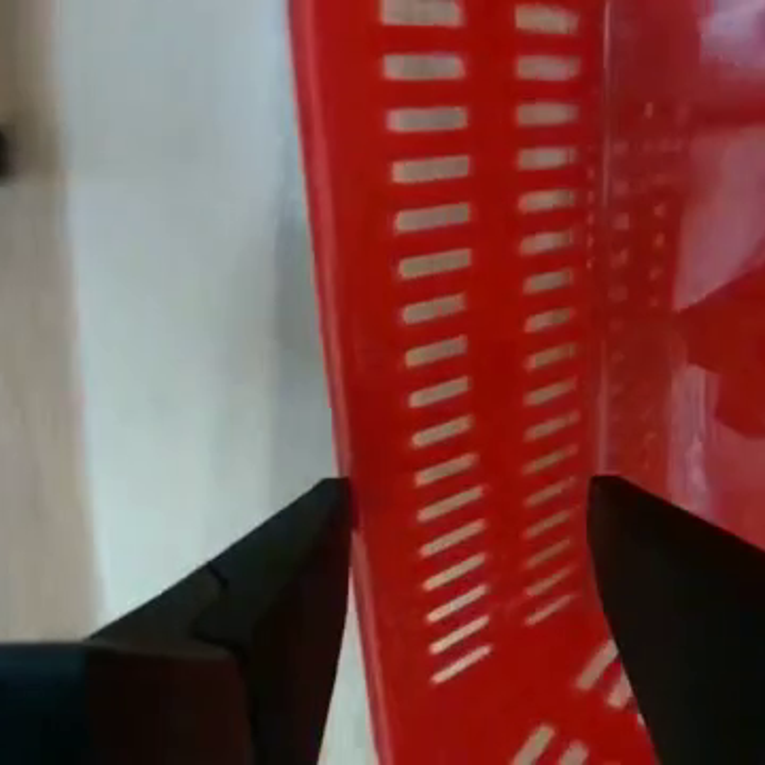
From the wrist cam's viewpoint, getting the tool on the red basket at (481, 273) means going up.
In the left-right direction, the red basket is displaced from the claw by 2 millimeters right.
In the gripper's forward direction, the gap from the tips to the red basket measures 18 millimeters.
